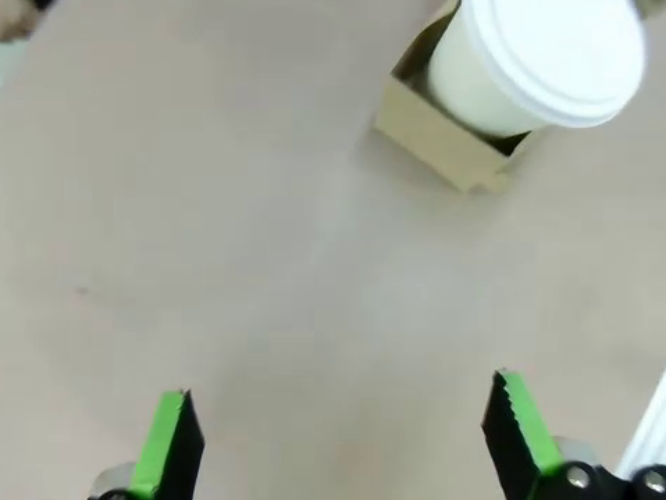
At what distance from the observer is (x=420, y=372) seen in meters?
0.340

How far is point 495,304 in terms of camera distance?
1.134 ft

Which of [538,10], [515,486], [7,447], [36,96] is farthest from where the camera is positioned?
[36,96]

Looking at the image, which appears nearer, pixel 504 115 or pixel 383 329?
pixel 504 115

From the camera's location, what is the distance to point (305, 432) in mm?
334

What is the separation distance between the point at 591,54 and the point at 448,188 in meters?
0.181

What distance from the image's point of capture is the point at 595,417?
1.116 ft

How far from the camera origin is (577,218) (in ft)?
1.158

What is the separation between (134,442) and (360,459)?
165 mm

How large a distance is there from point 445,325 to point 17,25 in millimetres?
436

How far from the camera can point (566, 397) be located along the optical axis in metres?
0.341

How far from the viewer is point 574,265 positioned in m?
0.350

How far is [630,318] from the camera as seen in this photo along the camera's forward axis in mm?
348

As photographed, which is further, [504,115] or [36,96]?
[36,96]

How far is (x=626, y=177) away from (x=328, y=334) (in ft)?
0.876

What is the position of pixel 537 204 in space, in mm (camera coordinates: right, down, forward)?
(151, -34, 353)

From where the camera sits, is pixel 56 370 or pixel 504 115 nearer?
pixel 504 115

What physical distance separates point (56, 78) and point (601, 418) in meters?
0.513

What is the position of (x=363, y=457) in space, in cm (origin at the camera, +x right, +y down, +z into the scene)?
(2.2, 14.5, 33.3)

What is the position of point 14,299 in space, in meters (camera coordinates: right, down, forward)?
(-0.247, 0.036, 0.337)

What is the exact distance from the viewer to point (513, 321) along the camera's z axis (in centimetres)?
34.5

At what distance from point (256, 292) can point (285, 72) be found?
16.2 cm

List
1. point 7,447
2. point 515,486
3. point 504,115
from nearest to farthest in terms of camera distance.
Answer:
1. point 515,486
2. point 504,115
3. point 7,447
